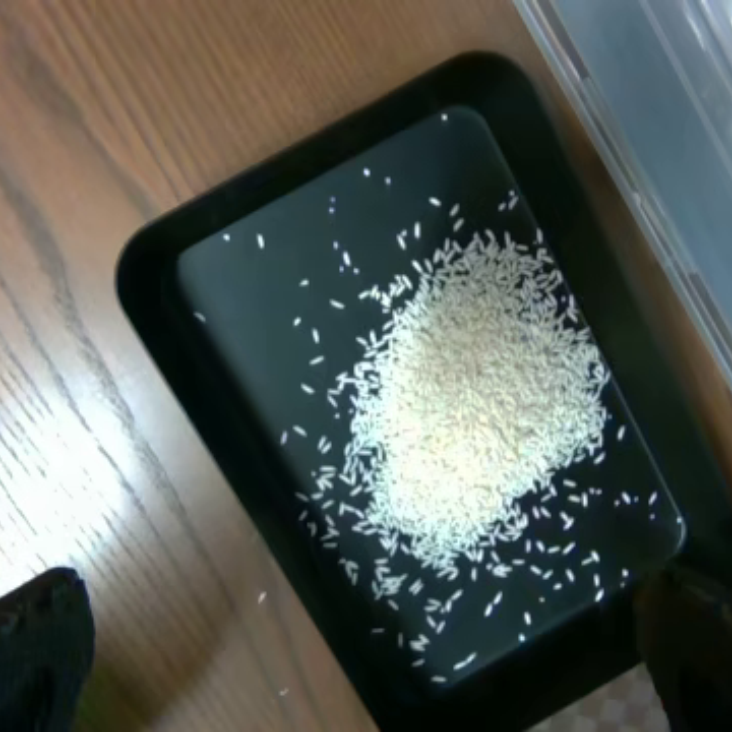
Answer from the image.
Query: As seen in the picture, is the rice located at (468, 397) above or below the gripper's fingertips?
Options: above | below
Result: above
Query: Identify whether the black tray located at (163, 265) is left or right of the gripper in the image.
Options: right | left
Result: left
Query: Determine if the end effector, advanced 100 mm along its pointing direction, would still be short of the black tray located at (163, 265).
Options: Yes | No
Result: Yes
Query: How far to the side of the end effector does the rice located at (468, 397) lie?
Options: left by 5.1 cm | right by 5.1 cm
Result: right by 5.1 cm
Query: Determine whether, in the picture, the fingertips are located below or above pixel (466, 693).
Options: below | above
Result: above
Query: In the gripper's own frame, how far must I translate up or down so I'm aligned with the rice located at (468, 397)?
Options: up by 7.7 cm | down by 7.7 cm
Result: down by 7.7 cm
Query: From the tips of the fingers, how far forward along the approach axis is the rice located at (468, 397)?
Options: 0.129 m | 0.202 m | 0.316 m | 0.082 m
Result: 0.202 m
